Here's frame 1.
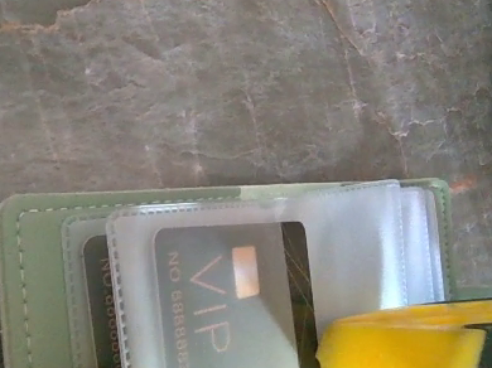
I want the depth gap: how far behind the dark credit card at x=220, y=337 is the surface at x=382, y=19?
91 millimeters
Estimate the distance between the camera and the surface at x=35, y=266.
86 millimeters
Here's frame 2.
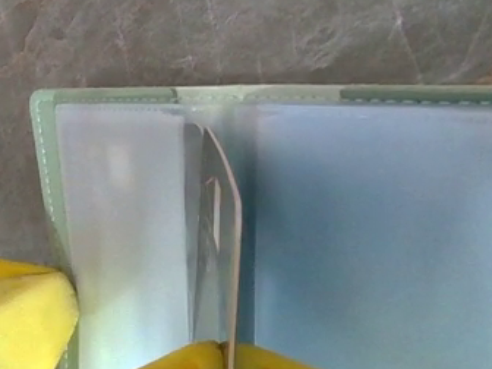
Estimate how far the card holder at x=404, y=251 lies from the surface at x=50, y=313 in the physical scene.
103 millimeters
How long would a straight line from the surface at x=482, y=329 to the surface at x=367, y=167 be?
29 millimeters
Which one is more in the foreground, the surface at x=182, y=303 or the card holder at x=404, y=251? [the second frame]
the card holder at x=404, y=251
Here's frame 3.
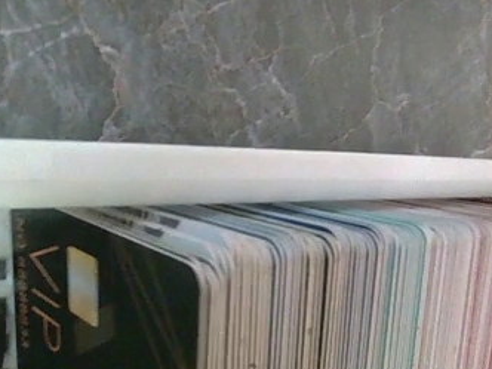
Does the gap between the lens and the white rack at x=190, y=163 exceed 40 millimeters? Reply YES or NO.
YES
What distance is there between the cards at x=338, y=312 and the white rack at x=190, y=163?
31 millimeters
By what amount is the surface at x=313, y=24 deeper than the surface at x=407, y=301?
54 millimeters
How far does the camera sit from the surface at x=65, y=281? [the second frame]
161 millimeters
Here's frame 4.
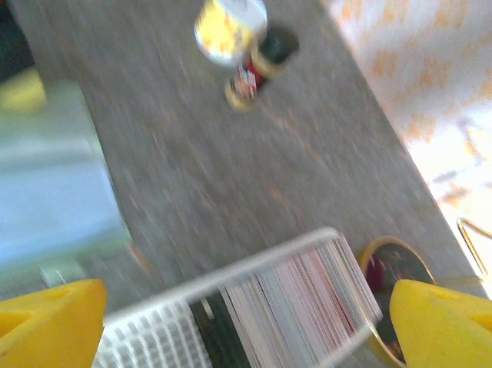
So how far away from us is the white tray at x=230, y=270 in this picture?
250 millimeters
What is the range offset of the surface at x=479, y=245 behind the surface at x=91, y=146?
243 millimeters
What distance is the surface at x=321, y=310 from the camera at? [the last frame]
255 millimeters
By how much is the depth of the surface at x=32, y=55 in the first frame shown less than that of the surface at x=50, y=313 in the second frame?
58 millimeters
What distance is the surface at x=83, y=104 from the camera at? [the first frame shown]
102 millimeters
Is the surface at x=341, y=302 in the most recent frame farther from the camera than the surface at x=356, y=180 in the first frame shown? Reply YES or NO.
YES
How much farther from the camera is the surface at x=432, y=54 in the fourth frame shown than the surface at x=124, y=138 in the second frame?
373 millimeters
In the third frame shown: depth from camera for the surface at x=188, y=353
71 millimeters
